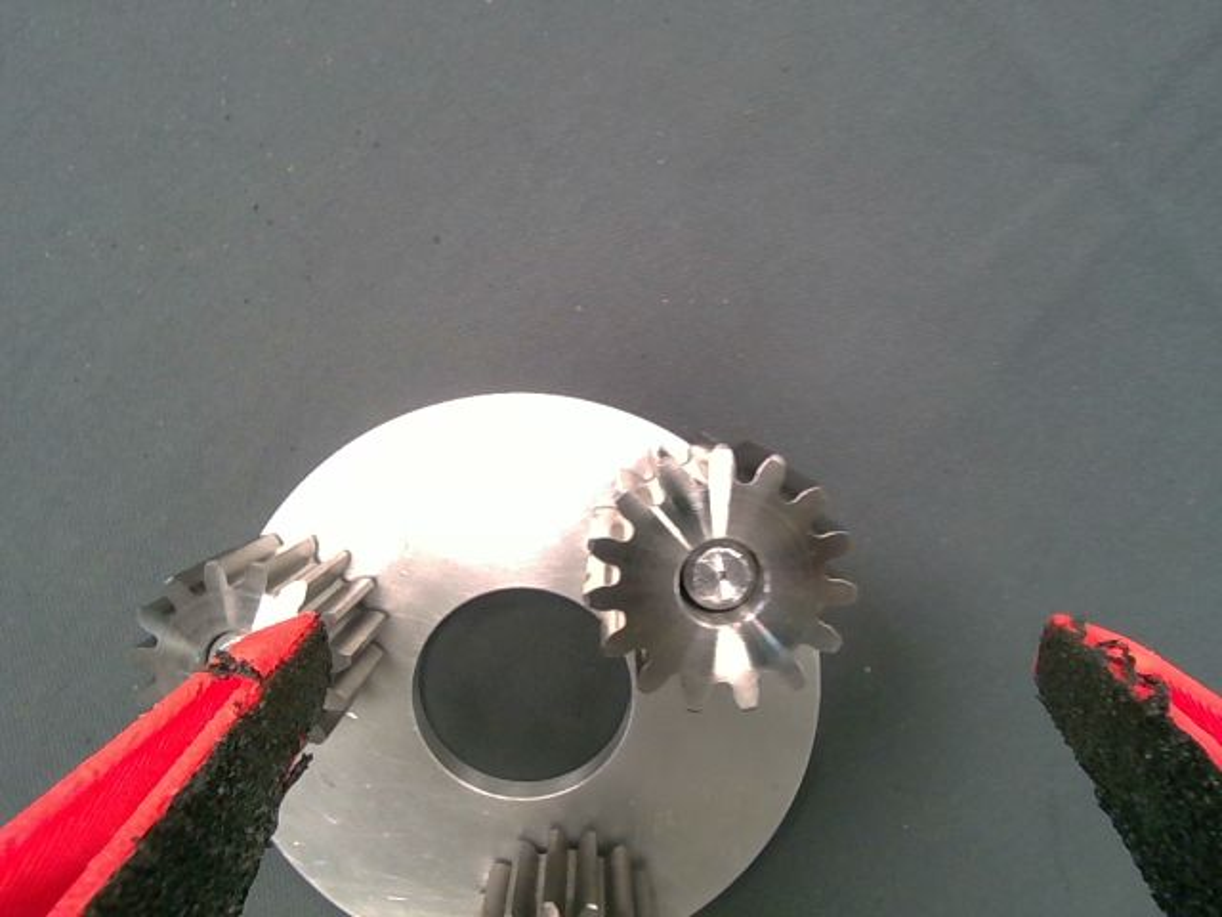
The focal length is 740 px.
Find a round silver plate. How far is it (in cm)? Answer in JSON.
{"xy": [461, 501], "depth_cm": 16.3}
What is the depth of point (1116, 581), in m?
0.179
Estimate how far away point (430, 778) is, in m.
0.170
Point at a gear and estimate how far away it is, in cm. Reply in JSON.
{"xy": [711, 581], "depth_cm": 13.3}
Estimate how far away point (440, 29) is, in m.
0.161
